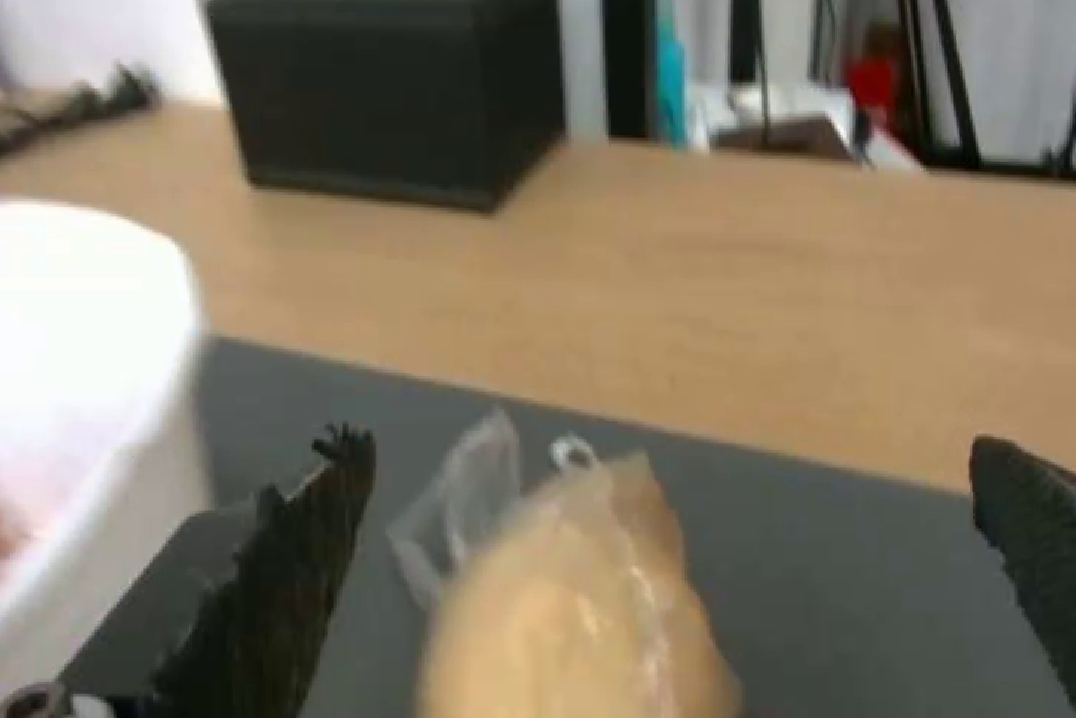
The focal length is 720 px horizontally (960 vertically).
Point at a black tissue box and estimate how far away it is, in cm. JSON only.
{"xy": [388, 72], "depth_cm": 43.1}
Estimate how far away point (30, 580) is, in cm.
13.1
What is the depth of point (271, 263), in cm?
39.3
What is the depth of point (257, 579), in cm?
8.8
